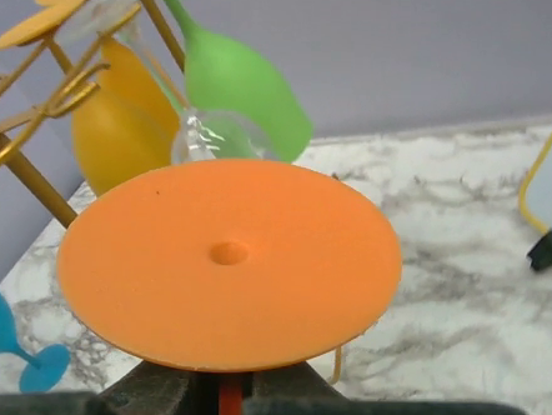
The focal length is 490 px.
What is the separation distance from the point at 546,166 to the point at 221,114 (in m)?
0.30

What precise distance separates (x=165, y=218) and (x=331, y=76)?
22.94 inches

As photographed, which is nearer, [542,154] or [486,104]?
[542,154]

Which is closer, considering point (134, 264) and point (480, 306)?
point (134, 264)

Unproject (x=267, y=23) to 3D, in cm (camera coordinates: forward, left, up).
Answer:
(63.6, 1.1, 23.2)

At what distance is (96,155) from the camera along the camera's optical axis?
15.23 inches

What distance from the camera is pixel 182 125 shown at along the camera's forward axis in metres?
0.31

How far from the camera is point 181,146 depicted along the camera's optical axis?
0.31m

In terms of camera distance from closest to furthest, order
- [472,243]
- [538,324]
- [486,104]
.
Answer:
1. [538,324]
2. [472,243]
3. [486,104]

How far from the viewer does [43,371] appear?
0.58 m

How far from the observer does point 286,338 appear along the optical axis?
0.282 ft

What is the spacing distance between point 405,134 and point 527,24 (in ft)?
0.61

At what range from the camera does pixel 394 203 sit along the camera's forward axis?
0.58m

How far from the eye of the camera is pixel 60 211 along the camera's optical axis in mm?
257

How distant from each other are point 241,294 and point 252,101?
280 mm

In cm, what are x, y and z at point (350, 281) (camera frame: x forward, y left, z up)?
(9.7, -1.5, -1.5)

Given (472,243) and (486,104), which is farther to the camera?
(486,104)

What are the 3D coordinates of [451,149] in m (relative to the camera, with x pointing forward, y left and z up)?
(0.608, -0.212, 0.070)

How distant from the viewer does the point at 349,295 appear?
94mm

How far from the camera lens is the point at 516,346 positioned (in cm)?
39.9

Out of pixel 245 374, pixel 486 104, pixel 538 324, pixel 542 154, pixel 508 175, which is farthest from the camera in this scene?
pixel 486 104

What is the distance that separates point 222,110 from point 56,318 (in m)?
0.48

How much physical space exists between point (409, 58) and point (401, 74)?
0.02 metres
